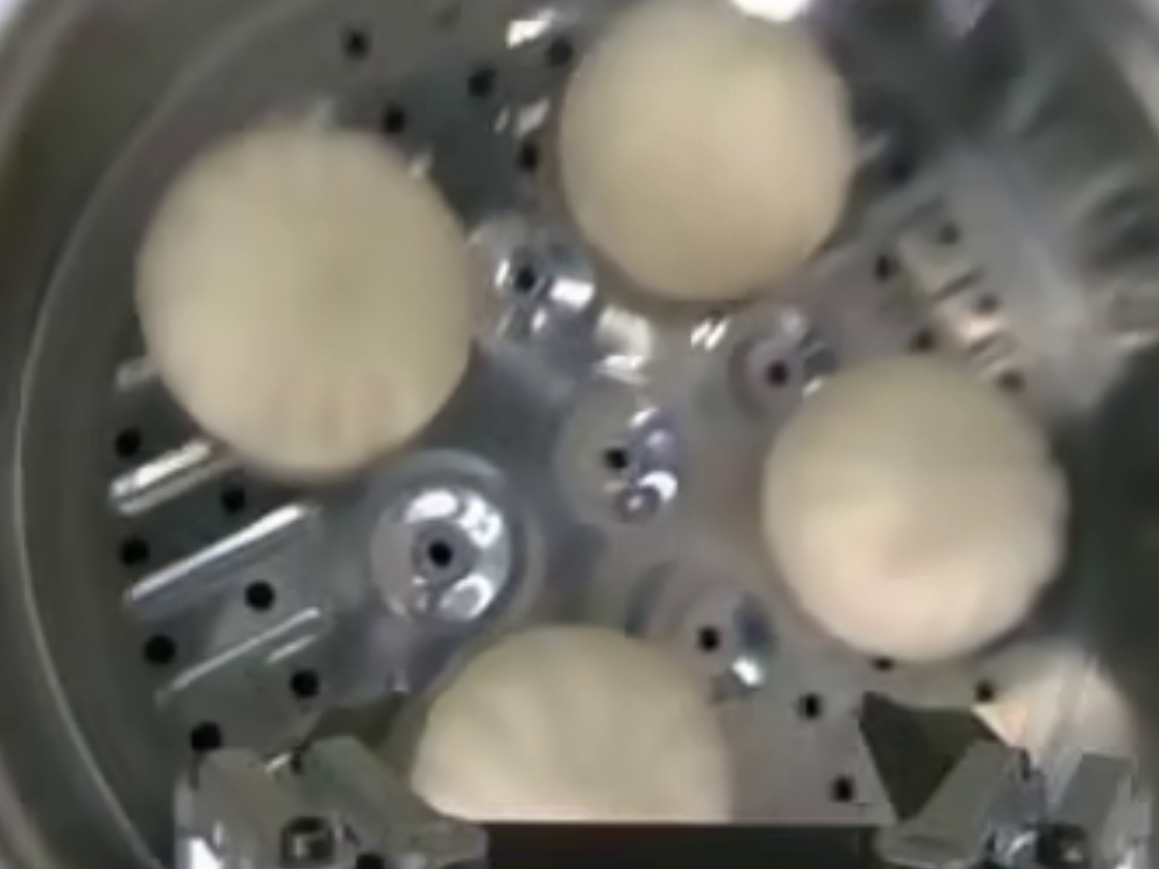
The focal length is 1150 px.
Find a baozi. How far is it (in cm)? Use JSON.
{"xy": [570, 734], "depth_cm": 24.4}
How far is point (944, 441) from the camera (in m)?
0.264
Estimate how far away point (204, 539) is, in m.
0.266
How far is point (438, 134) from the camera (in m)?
0.292
